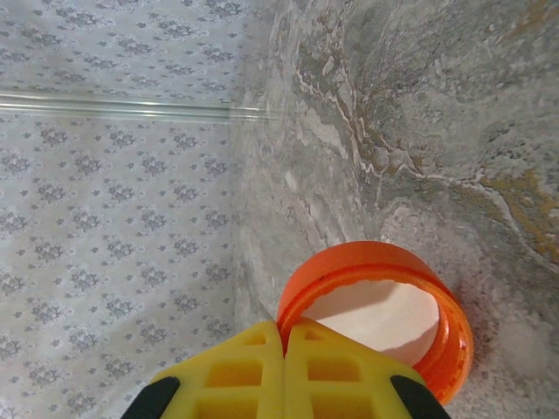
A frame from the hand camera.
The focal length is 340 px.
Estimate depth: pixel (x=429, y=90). 4.2 in
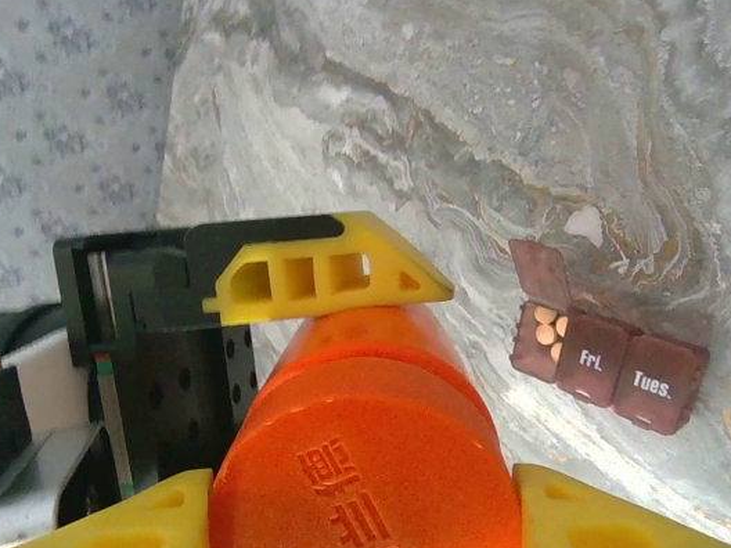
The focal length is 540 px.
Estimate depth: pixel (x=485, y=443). 3.1 in
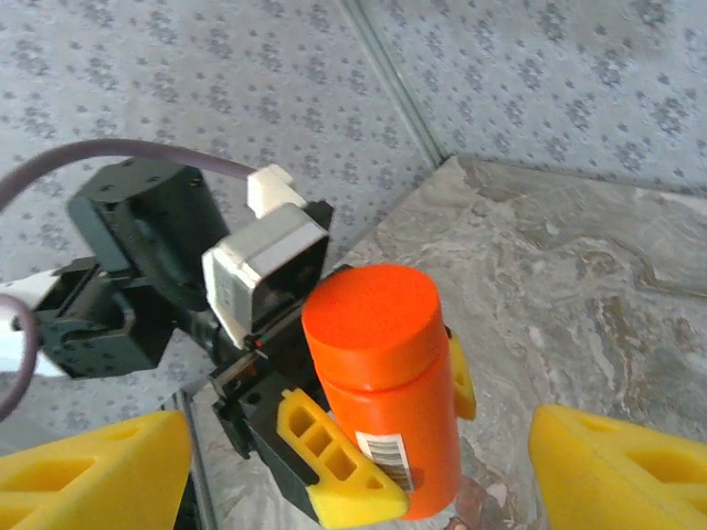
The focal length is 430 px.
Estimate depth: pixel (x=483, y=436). 17.9 in
